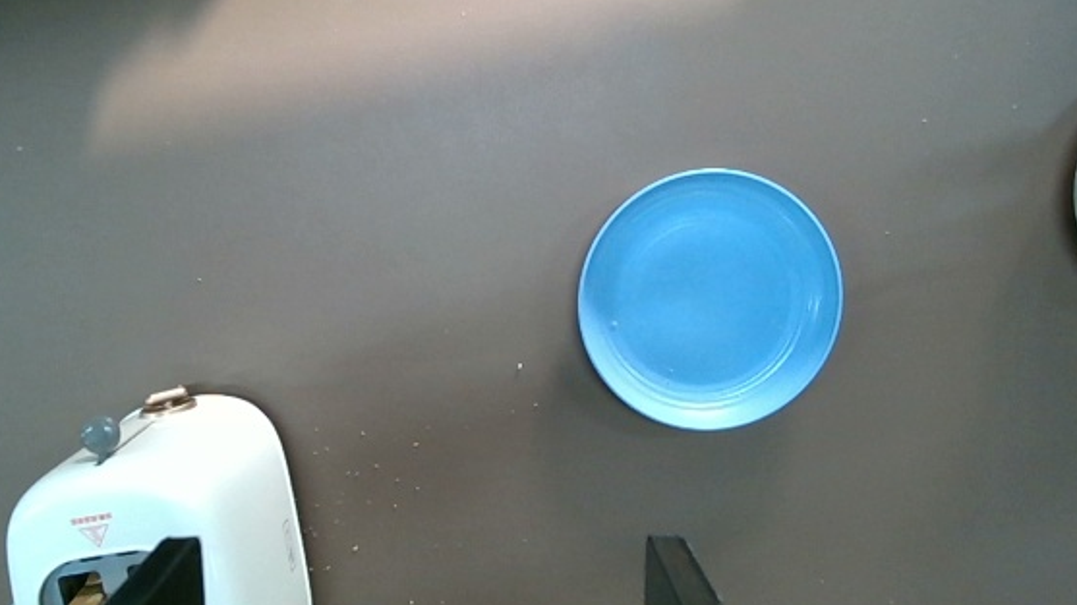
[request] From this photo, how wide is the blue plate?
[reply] 198 millimeters
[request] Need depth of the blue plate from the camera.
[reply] 577 millimeters
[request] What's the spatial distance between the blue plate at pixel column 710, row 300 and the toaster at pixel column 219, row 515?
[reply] 380 millimeters
